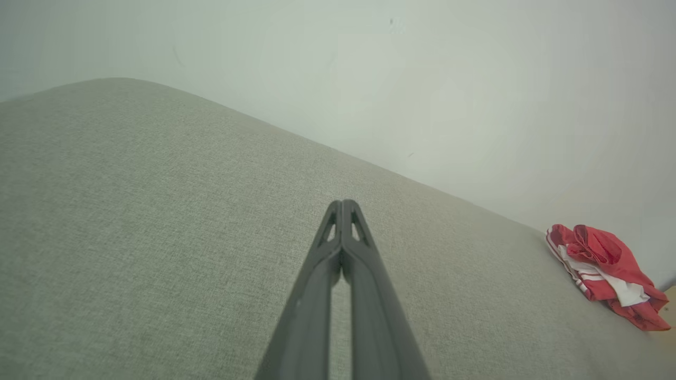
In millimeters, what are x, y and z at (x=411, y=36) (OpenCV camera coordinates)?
(154, -351, 535)

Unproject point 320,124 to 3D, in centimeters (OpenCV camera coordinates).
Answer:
(-4.7, -19.0, 63.5)

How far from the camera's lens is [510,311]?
295 millimetres

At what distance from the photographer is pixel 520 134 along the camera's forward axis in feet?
2.110

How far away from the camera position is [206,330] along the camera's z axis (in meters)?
0.169

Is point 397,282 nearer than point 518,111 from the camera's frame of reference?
Yes

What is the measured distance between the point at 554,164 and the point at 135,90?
96.9 cm

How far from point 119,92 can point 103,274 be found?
13.10 inches

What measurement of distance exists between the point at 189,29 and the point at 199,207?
20.14 inches

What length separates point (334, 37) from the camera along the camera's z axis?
0.538m

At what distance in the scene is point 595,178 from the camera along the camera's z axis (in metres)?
0.706

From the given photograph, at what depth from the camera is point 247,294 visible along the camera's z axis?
0.644 ft

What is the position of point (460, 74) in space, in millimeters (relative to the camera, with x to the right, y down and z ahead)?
(276, -287, 572)

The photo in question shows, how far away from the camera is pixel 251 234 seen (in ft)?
0.780

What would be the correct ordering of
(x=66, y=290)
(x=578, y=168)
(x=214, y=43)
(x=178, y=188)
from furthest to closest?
(x=578, y=168) > (x=214, y=43) > (x=178, y=188) > (x=66, y=290)

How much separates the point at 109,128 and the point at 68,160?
7.3cm

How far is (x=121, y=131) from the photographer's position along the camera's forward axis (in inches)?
11.19

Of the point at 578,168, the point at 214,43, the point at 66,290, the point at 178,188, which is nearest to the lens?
the point at 66,290

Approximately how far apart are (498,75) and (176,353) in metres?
0.736

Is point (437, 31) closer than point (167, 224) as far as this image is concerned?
No

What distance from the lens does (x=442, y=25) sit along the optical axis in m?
0.524

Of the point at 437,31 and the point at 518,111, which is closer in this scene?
the point at 437,31

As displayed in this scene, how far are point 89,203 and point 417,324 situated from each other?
0.993 ft
